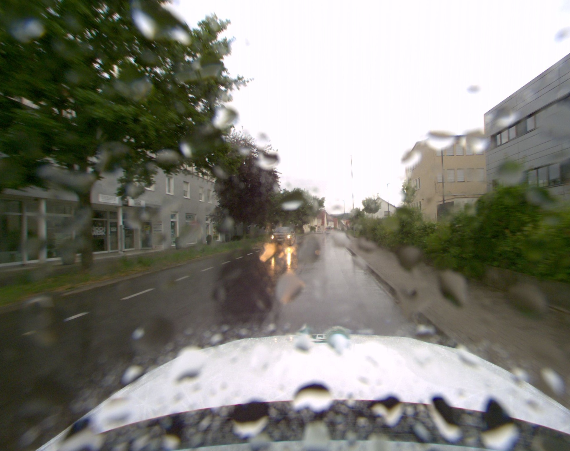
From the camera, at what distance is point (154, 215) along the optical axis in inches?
942

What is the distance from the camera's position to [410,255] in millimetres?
11377

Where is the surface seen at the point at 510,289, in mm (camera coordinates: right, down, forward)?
(4368, 1217, 5010)

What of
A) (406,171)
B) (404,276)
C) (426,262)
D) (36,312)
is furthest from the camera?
(406,171)

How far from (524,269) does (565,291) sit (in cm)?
97

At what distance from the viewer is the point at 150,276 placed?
958 centimetres

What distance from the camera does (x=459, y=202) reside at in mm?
6953

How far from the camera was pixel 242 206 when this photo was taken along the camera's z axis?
25.2 meters

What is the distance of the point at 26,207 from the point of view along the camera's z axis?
1488cm

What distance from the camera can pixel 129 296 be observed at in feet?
22.8

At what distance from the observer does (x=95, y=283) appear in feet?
26.6

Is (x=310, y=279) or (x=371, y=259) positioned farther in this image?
(x=371, y=259)

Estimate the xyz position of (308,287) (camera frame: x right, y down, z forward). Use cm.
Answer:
(61, 150, 701)

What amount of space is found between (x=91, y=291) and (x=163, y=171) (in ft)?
19.4

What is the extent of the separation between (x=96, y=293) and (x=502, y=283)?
909 cm

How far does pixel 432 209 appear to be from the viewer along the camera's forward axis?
34577 millimetres

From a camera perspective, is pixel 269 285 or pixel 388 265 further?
pixel 388 265

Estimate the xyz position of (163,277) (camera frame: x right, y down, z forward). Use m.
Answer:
(-3.65, 1.58, 9.39)

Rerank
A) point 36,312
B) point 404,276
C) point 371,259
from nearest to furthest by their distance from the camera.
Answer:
point 36,312
point 404,276
point 371,259

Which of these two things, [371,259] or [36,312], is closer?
[36,312]

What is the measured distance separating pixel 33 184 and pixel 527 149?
2722 centimetres

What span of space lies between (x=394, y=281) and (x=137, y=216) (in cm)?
2241

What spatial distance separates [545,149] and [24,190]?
2623 cm
